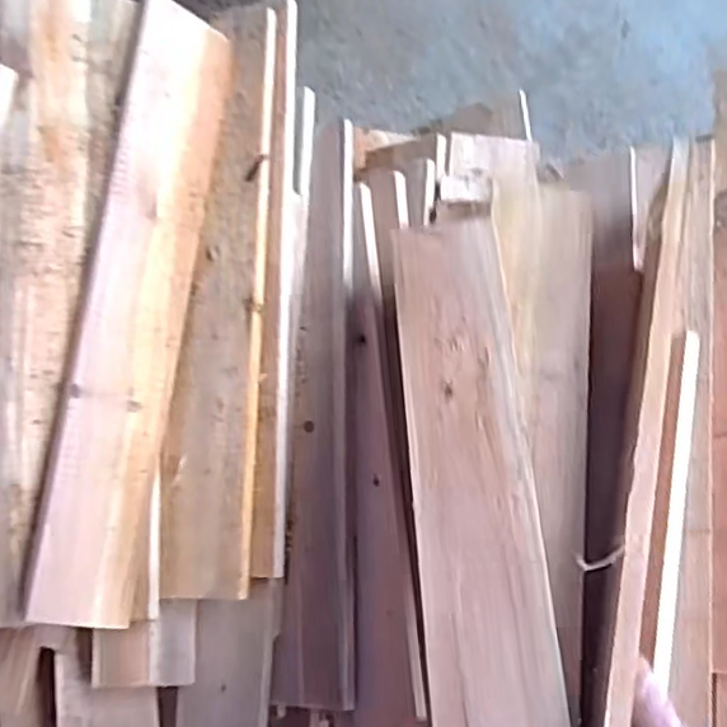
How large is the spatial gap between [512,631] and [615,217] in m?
0.377

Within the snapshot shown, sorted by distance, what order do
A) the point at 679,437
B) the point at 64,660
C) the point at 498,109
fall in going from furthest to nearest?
the point at 498,109
the point at 64,660
the point at 679,437

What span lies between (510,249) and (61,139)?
0.353m

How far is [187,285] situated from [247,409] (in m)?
0.116

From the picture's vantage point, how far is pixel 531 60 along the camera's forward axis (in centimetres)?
112.3

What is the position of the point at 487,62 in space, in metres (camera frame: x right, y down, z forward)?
(0.168, -0.403, 1.139)

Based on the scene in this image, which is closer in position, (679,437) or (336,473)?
(679,437)

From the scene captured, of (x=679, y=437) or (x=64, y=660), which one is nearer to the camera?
(x=679, y=437)

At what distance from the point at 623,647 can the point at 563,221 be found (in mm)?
336

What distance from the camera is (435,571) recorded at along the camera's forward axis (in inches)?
19.87

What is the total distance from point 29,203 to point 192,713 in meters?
0.421

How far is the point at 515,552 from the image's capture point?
0.508 metres

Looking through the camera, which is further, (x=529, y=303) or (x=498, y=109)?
(x=498, y=109)

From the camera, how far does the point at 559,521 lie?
1.736 feet

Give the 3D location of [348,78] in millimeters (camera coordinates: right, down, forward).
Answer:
(-23, -390, 1156)

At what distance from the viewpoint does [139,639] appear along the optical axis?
61.8 cm

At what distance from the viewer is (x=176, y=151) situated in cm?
65.3

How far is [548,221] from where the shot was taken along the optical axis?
0.647 m

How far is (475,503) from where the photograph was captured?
1.724ft

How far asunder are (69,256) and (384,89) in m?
0.669

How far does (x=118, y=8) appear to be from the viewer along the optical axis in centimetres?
64.9

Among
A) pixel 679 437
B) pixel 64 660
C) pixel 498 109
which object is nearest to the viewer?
pixel 679 437

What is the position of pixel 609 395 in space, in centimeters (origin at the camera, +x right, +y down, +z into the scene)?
(18.7, 2.8, 60.7)
